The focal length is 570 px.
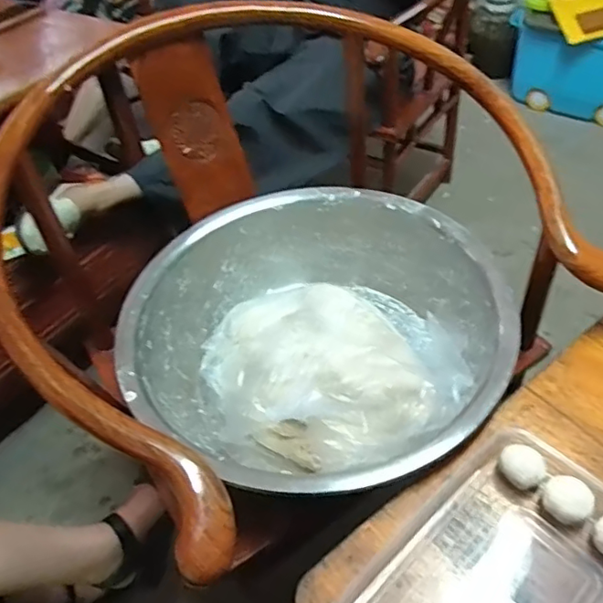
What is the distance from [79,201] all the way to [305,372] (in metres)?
0.640

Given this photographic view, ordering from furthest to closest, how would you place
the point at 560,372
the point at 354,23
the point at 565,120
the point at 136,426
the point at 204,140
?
1. the point at 565,120
2. the point at 204,140
3. the point at 354,23
4. the point at 560,372
5. the point at 136,426

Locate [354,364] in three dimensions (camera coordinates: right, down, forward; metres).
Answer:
(0.067, 0.078, 0.708)

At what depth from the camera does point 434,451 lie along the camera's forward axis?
1.925 ft

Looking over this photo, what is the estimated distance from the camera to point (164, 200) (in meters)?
1.186

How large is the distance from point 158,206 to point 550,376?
83.9 centimetres

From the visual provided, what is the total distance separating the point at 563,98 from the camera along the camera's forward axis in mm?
1888

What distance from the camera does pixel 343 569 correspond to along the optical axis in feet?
1.784

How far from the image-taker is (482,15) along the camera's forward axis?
6.532 ft

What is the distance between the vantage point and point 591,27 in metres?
1.675

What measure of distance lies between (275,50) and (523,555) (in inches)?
45.01

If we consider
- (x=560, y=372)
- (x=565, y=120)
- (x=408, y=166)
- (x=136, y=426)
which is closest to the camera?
(x=136, y=426)

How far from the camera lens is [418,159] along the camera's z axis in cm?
165.8

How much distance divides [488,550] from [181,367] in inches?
18.86

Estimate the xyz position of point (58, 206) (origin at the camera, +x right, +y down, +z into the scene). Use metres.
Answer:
(-0.440, -0.172, 1.035)

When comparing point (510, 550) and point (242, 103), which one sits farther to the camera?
point (242, 103)

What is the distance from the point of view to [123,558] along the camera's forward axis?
770 mm

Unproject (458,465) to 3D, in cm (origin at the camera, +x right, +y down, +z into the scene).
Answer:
(16.3, 17.0, 58.7)

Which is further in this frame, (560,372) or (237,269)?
(237,269)

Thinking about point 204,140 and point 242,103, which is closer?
point 204,140

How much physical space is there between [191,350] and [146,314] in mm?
116

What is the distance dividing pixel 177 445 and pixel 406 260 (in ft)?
1.658

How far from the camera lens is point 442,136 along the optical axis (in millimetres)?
1603
